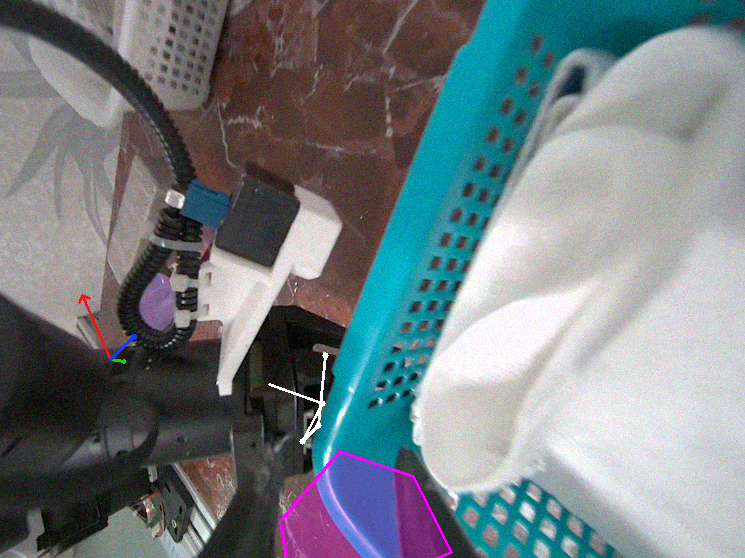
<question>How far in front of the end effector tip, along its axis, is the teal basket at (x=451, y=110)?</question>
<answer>7.8 centimeters</answer>
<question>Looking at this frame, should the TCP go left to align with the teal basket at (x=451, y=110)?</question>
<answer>no</answer>
